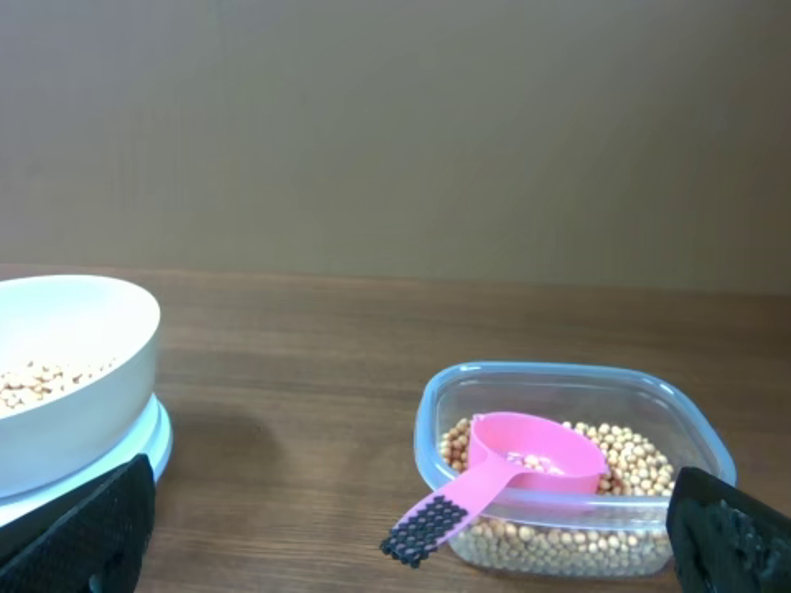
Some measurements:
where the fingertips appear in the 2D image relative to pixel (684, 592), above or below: above
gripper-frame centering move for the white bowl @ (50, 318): left by 255 millimeters, down by 97 millimeters
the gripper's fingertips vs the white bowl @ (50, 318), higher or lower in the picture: lower
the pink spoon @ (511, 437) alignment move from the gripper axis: right by 58 millimeters, down by 140 millimeters
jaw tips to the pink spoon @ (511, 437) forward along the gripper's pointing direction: 186 millimeters
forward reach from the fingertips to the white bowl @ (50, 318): 256 millimeters
